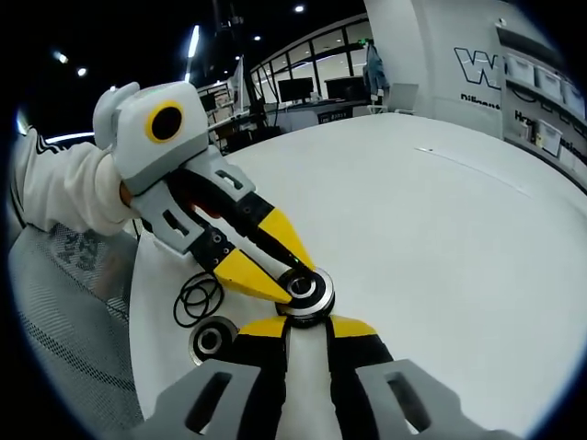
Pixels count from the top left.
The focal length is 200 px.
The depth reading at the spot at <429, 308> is 10.0 cm.
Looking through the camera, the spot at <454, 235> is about 14.3 cm away.
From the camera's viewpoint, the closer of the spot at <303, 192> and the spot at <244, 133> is the spot at <303, 192>.
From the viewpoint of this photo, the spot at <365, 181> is 25.8 cm away.
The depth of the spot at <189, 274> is 17.8 cm.
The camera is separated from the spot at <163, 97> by 7.9 cm.
